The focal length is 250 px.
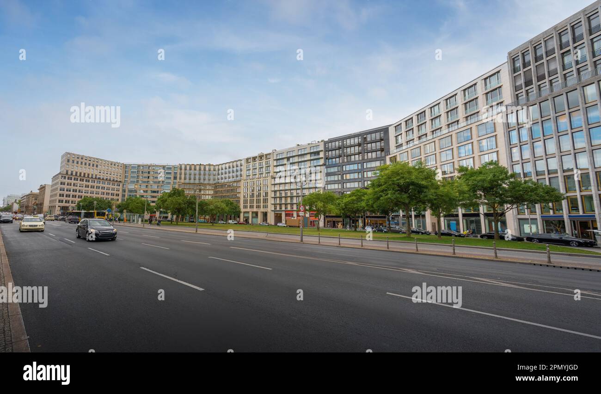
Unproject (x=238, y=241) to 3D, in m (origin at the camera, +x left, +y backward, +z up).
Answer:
(5.86, -23.20, -4.23)

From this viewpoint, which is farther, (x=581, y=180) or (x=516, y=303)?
(x=581, y=180)

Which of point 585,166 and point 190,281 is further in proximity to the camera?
point 585,166

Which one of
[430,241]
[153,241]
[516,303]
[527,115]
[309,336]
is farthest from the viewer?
[527,115]

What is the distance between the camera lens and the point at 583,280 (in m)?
10.2

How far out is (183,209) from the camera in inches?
2655

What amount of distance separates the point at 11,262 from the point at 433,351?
15453 millimetres

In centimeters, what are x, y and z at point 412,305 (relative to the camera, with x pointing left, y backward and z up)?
(-279, -613, -269)

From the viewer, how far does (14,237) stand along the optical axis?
1961cm

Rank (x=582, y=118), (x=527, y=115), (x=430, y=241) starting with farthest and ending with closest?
1. (x=527, y=115)
2. (x=582, y=118)
3. (x=430, y=241)

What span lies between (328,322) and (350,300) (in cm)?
156

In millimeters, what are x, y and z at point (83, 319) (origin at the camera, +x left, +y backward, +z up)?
(4220, -4797, -2396)

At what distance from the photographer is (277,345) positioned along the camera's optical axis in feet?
12.8

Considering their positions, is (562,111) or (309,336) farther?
(562,111)

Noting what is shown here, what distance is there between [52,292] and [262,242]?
17.6 metres

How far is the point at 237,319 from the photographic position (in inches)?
190

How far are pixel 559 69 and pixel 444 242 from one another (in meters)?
40.1

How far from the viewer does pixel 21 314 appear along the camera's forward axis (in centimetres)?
502

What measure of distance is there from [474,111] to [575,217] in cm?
2644

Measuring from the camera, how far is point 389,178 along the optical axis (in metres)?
35.3

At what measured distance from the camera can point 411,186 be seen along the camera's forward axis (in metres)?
33.5

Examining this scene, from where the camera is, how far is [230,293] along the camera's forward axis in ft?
21.5

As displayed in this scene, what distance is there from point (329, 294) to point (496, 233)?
33.4m
